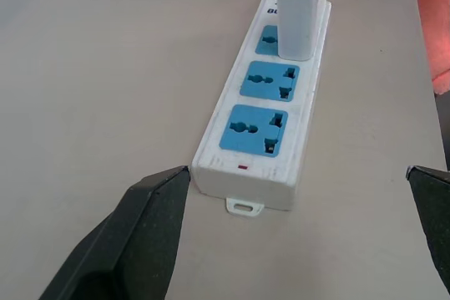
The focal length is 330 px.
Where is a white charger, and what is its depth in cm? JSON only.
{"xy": [299, 11], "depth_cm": 19.3}
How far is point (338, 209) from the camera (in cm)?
19.3
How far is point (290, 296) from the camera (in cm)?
16.5
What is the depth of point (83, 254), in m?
0.061
